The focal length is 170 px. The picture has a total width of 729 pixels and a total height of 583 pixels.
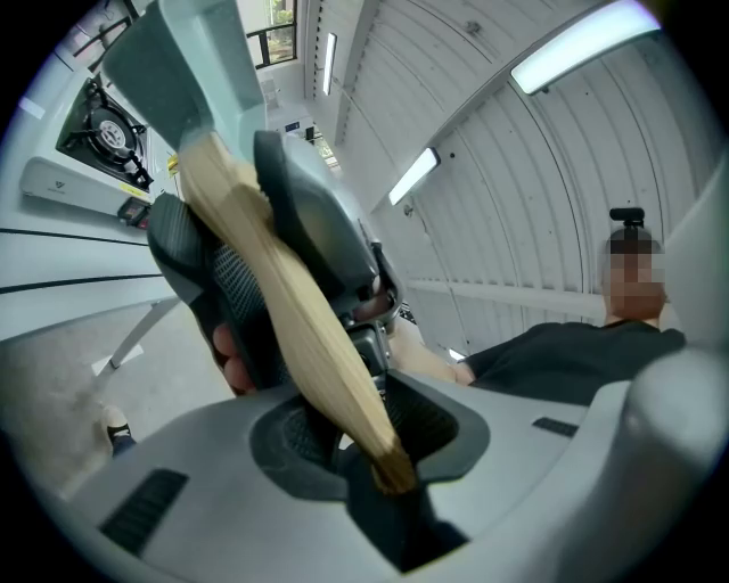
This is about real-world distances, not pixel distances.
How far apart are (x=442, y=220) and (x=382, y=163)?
131.1cm

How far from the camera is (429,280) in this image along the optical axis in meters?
2.94

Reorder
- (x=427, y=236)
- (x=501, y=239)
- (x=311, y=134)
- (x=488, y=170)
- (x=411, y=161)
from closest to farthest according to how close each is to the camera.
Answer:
(x=488, y=170) → (x=501, y=239) → (x=411, y=161) → (x=427, y=236) → (x=311, y=134)

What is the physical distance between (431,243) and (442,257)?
0.28 m

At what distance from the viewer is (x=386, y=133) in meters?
1.87

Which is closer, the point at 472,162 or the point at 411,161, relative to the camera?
the point at 472,162

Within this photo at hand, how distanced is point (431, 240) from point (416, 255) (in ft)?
1.65

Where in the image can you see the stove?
[103,124]

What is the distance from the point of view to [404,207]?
2480 mm

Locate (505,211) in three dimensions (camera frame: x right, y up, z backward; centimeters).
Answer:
(135.3, 77.2, -130.8)

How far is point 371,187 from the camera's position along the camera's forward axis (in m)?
2.86

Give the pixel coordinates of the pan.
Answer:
[188, 64]

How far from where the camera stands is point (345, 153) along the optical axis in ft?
9.48

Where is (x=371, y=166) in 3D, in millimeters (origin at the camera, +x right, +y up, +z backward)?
(110, 2087, -2524)

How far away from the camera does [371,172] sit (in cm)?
261.3

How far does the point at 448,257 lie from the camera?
2303mm

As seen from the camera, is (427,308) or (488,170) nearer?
(488,170)

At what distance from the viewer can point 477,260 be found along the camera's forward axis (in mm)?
1901

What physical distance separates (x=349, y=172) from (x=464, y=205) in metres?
2.62
